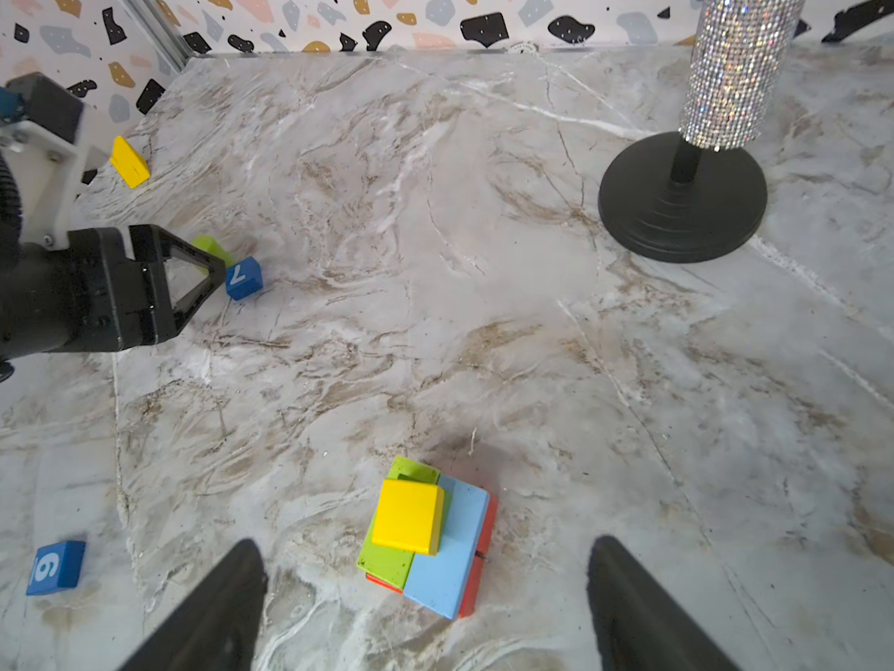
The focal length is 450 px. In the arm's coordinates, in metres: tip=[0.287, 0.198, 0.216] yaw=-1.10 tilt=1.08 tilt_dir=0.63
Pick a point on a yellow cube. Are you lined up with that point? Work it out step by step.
Yellow cube: pixel (411, 502)
Where the gripper would land if lowered vertically: (523, 599)
Gap right in the image ≈ -0.043 m
Gap up in the image ≈ 0.037 m
Image right, in the arm's axes = (cos(yaw), sin(yaw)) = (cos(-1.10), sin(-1.10)) = (0.454, -0.891)
Image up, in the arm's axes = (-sin(yaw), cos(yaw)) = (0.891, 0.454)
Move = gap right × image right + gap up × image up = -0.043 × (0.454, -0.891) + 0.037 × (0.891, 0.454) = (0.013, 0.055) m
New position = tip + move = (0.287, 0.198) + (0.013, 0.055) = (0.300, 0.253) m
Length of the move = √(0.013² + 0.055²) = 0.057 m
Lined up (within 0.02 m)? 0.057 ≥ 0.02, so no
